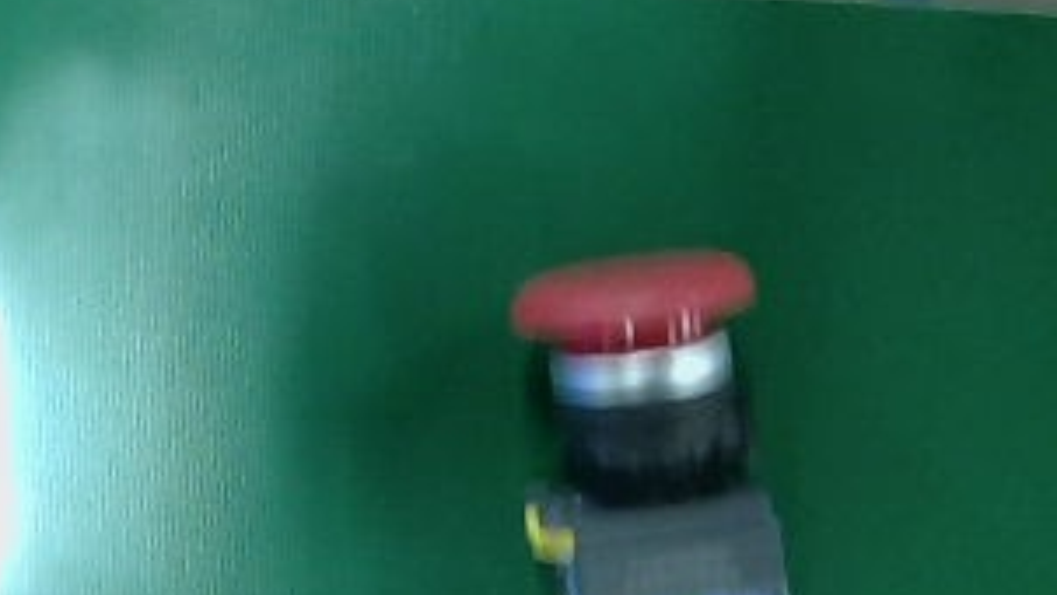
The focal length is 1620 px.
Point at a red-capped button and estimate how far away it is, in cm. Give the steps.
Pixel: (631, 302)
Endpoints: (511, 315), (755, 291)
Apparent size = √((755 - 511)² + (315 - 291)²) = 245 px
Physical size ≈ 4.2 cm
Distance from the camera = focal length × physical size / apparent size = 1620 × 4.2 / 245 = 27.8 cm
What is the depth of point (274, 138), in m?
0.280
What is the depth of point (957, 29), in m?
0.277
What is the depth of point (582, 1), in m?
0.277
